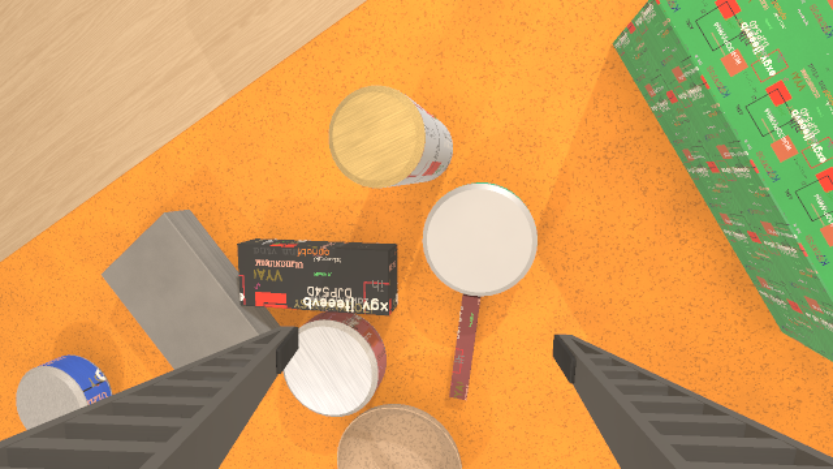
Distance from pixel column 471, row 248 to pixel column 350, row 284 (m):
0.103 metres
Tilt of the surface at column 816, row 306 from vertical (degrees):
0 degrees
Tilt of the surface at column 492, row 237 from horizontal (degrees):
0 degrees
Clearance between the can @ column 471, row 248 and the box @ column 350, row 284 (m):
0.028 metres
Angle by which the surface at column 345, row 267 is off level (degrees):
0 degrees
